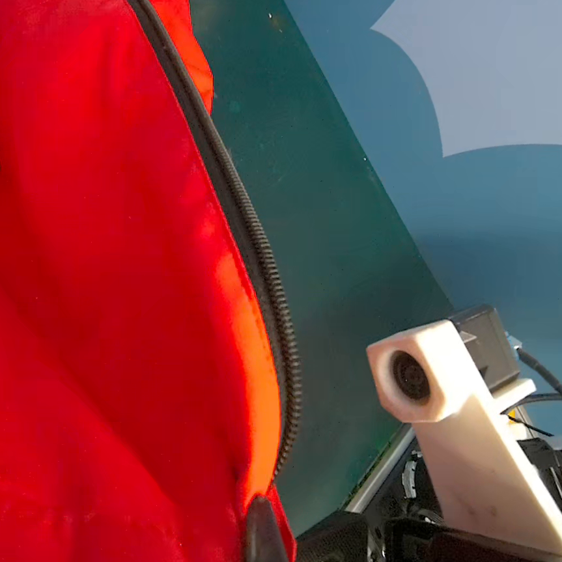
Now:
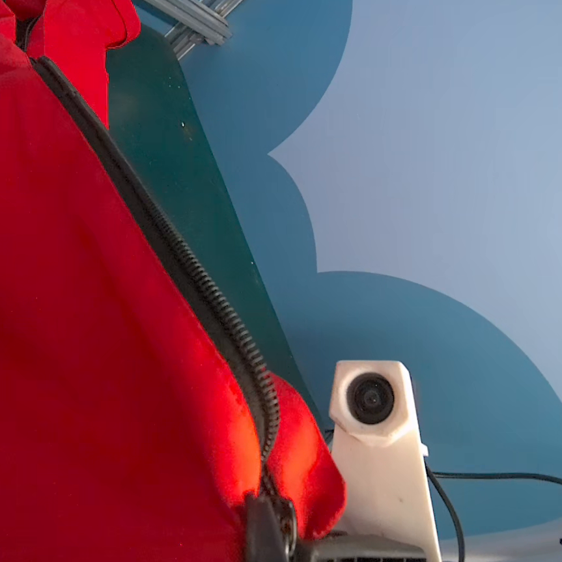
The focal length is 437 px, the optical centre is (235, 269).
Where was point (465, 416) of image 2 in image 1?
out of view
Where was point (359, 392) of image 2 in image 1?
moved
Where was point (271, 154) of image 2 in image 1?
[375, 27]
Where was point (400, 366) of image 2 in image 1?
moved
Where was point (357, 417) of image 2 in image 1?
moved
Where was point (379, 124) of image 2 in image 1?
out of view
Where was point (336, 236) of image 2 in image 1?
[464, 108]
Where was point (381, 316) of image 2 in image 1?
[528, 195]
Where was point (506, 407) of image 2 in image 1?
out of view
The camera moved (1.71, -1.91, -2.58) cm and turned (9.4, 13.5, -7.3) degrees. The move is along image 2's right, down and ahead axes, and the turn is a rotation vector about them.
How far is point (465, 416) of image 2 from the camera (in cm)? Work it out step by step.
In image 1: out of view, so can't triangulate
Depth by eye ≈ 64.2 cm
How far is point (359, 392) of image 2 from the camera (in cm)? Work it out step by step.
In image 1: it moved, so can't triangulate
Depth by eye ≈ 20.4 cm
